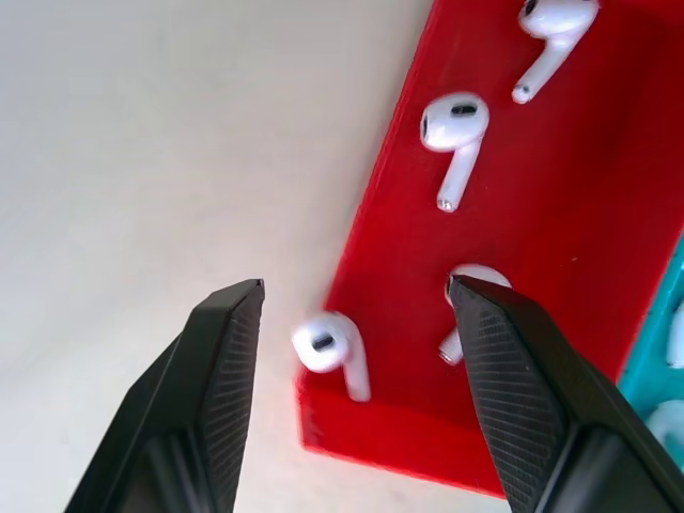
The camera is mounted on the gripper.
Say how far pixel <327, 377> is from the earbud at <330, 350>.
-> 0.018 meters
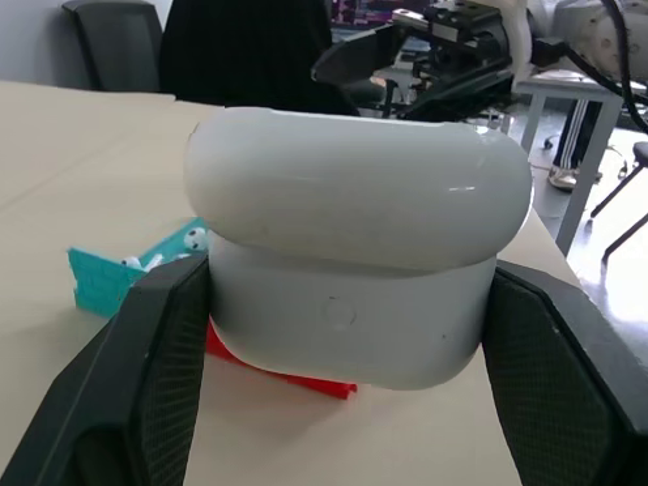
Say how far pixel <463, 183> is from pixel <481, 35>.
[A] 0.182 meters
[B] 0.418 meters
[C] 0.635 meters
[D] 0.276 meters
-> D
